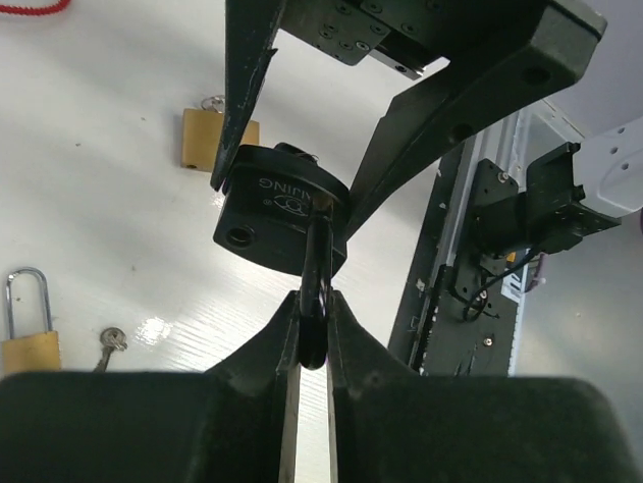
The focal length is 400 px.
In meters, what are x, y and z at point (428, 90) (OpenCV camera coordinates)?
(0.042, -0.059, 0.155)

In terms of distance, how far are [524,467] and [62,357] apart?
0.312 meters

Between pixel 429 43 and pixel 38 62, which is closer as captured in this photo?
pixel 429 43

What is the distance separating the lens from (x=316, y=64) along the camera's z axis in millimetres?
438

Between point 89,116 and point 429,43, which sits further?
point 89,116

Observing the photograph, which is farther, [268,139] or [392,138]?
[268,139]

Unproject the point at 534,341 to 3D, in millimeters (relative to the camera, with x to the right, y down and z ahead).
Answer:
(263, 124, 484)

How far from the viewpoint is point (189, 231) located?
329mm

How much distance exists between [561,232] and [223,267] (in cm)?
31.4

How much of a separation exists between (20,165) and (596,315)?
2.252 feet

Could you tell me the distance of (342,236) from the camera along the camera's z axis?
17.1 cm

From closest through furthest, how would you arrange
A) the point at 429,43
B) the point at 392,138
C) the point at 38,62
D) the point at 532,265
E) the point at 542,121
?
the point at 429,43 → the point at 392,138 → the point at 38,62 → the point at 532,265 → the point at 542,121

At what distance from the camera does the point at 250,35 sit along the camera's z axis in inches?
4.99

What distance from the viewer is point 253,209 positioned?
6.03 inches

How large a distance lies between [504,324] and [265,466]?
1.540 ft

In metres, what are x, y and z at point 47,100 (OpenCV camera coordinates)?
(-0.212, -0.109, 0.305)

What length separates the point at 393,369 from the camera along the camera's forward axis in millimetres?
79

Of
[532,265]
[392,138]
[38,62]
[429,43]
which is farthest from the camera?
[532,265]

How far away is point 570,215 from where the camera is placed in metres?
0.361

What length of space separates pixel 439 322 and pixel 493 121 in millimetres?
321

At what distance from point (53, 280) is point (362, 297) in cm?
25.6

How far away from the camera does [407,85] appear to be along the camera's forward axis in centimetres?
49.6

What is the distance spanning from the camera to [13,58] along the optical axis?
0.302 metres
